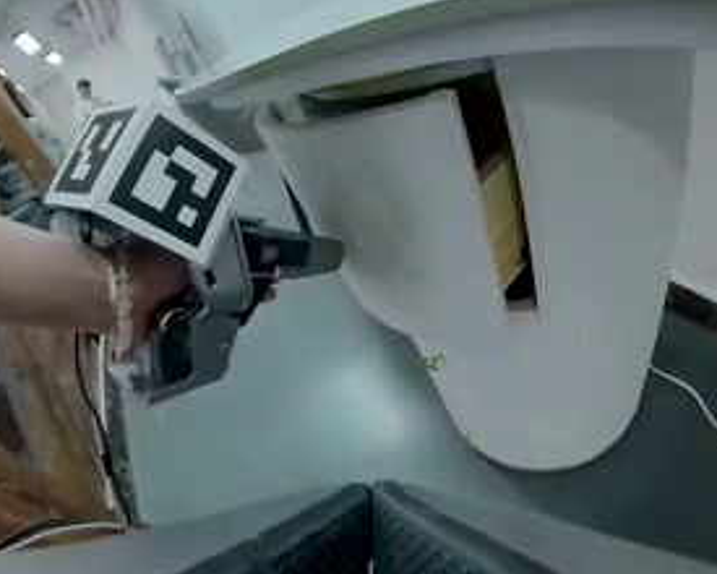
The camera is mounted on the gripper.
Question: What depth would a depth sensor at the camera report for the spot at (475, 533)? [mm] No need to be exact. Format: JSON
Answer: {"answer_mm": 74}

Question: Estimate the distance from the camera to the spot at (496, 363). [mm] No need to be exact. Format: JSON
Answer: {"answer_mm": 433}

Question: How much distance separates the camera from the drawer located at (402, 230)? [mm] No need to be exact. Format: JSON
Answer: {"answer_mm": 260}

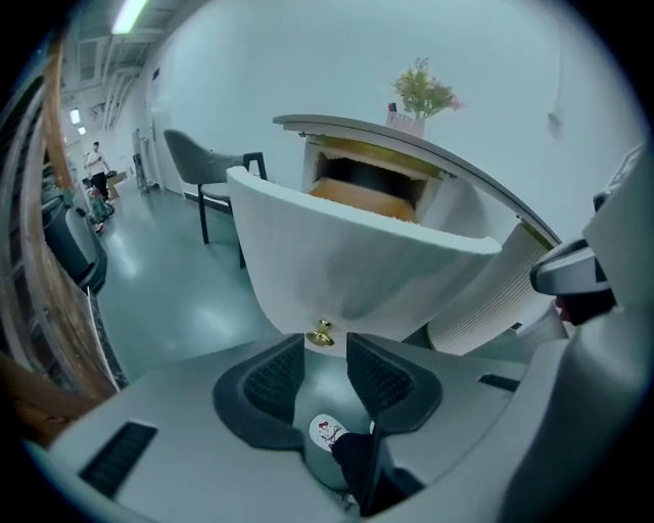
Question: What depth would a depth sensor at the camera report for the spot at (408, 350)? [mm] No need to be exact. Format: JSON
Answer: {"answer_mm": 65}

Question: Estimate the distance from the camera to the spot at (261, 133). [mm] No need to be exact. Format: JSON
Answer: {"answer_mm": 807}

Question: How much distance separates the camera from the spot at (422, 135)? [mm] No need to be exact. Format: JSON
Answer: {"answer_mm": 443}

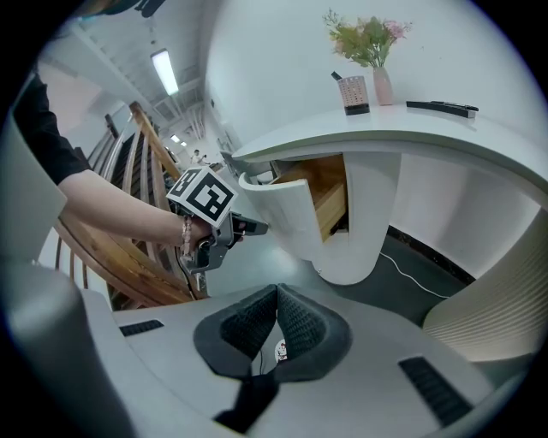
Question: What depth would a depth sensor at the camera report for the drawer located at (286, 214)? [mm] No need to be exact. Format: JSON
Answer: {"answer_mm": 225}

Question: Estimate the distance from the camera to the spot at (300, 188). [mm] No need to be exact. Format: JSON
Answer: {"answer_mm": 177}

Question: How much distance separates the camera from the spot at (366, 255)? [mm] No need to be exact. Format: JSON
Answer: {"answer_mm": 429}

